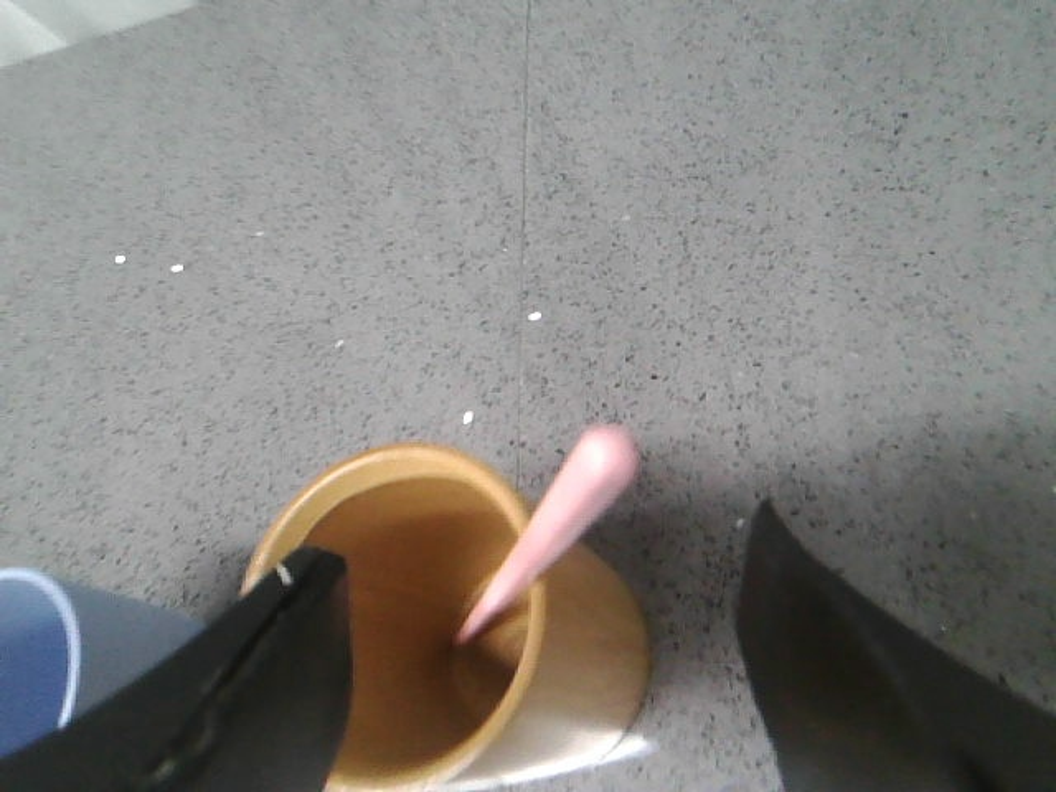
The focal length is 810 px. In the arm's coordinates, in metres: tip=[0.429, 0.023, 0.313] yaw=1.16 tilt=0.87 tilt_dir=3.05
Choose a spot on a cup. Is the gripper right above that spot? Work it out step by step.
Cup: pixel (537, 700)
Where the gripper would land: (742, 702)
Gap right in the image ≈ -0.029 m
Gap up in the image ≈ -0.007 m
Image right, in the arm's axes = (cos(yaw), sin(yaw)) = (cos(1.16), sin(1.16)) = (0.399, 0.917)
Image up, in the arm's axes = (-sin(yaw), cos(yaw)) = (-0.917, 0.399)
Move = gap right × image right + gap up × image up = -0.029 × (0.399, 0.917) + (-0.007) × (-0.917, 0.399) = (-0.005, -0.029) m
New position = tip + move = (0.429, 0.023) + (-0.005, -0.029) = (0.424, -0.006) m
Distance to move = √((-0.005)² + (-0.029)²) = 0.029 m
Lined up (within 0.02 m)? 0.029 ≥ 0.02, so no
